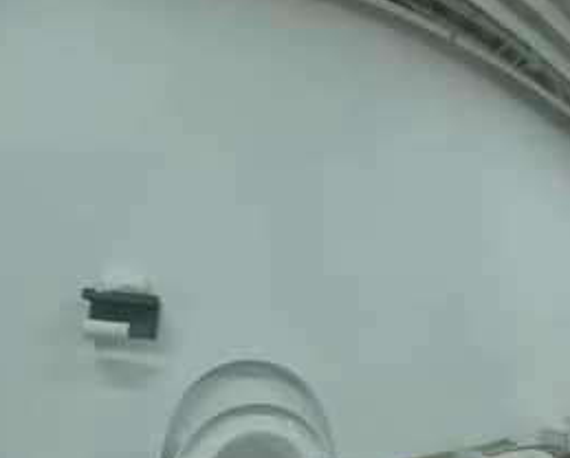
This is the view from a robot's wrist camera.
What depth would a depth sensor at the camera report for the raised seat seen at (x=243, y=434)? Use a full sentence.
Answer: The distance between the lens and the raised seat seen at (x=243, y=434) is 55.2 centimeters.
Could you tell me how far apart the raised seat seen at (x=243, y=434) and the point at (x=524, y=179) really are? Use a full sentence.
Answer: distance from the raised seat seen at (x=243, y=434) to the point at (x=524, y=179) is roughly 176.5 centimeters
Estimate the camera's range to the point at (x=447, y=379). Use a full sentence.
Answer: Looking through the camera, the point at (x=447, y=379) is about 98.6 centimeters away.
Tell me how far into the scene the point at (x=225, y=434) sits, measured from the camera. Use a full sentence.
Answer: The distance between the lens and the point at (x=225, y=434) is 54.6 centimeters.
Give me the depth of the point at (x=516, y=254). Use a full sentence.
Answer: The point at (x=516, y=254) appears at a camera distance of 130.7 centimeters.
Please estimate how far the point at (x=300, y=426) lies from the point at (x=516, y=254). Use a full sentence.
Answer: The straight-line distance between the point at (x=300, y=426) and the point at (x=516, y=254) is 129.4 centimeters.
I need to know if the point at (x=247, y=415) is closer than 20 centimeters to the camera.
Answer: No.
